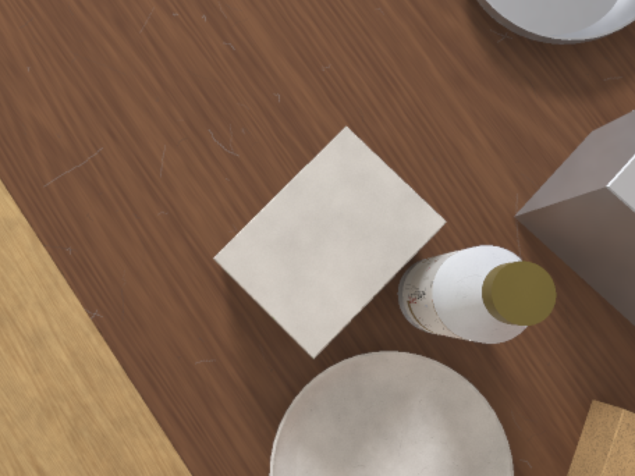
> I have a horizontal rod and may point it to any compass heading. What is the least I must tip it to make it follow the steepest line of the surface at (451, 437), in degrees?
0
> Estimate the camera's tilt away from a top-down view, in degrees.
8
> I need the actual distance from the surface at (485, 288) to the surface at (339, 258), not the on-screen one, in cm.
8.9
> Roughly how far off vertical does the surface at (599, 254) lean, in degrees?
0
